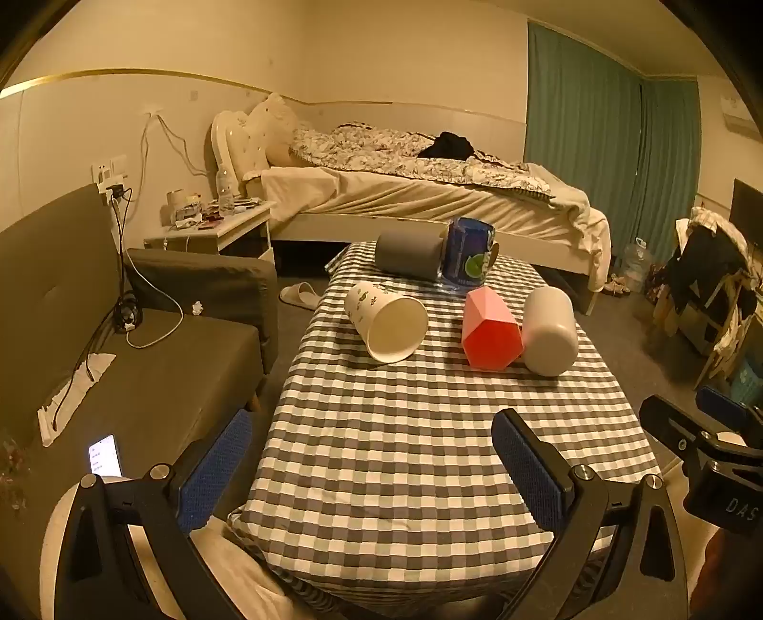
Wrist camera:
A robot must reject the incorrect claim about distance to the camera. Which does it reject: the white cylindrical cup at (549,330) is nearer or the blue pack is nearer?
The blue pack is nearer.
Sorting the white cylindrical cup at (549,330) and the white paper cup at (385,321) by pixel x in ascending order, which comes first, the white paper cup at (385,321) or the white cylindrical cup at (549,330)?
The white paper cup.
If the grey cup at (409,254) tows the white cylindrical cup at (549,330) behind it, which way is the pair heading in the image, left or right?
Left.
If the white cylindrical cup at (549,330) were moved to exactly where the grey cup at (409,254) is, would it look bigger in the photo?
No.
